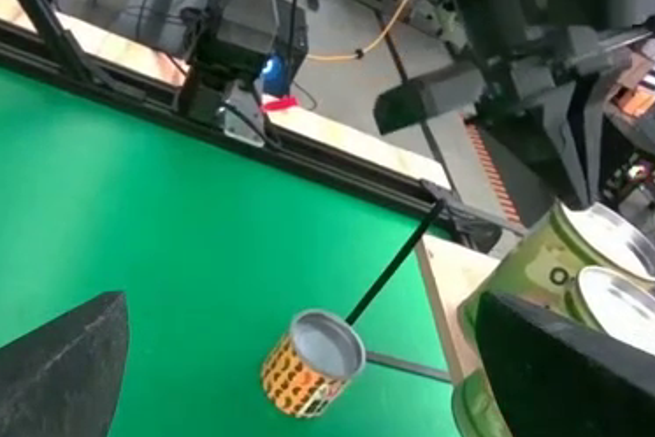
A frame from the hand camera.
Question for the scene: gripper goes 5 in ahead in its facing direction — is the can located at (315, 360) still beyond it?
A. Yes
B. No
A. Yes

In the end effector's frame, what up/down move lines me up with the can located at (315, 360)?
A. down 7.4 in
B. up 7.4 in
A. down 7.4 in

